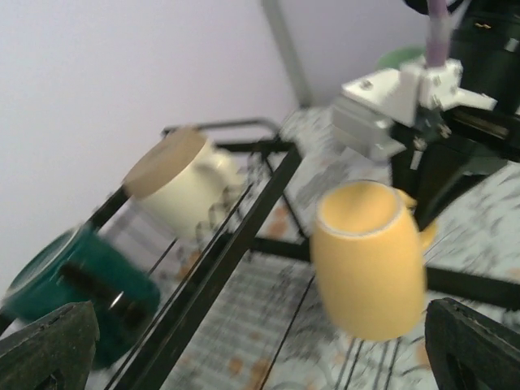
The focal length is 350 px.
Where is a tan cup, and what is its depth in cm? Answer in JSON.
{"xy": [366, 249], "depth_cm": 21.8}
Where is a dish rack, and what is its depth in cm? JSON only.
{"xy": [229, 243], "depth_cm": 26.0}
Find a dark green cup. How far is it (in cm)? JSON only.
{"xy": [79, 271], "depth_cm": 23.5}
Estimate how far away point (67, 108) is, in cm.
47.9
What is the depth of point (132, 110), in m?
0.556
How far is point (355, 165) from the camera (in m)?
0.650
